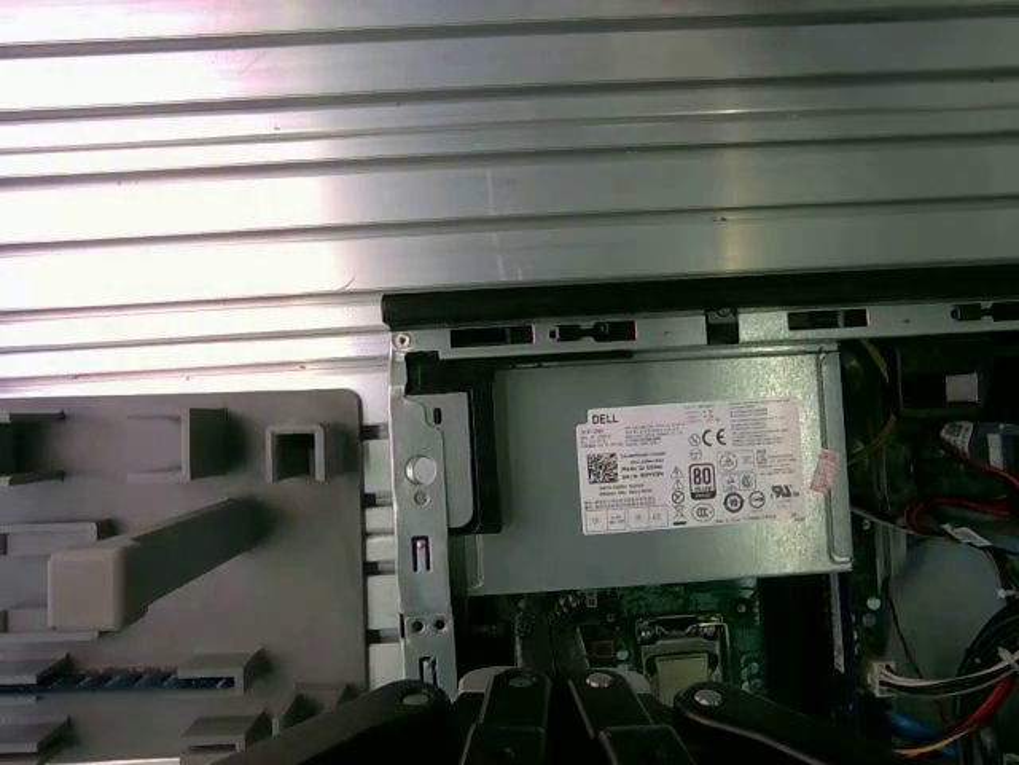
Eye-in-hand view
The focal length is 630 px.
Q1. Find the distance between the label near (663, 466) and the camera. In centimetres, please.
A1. 21.5 cm

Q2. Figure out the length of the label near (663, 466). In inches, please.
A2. 3.0 in

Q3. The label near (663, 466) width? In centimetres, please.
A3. 4.2 cm

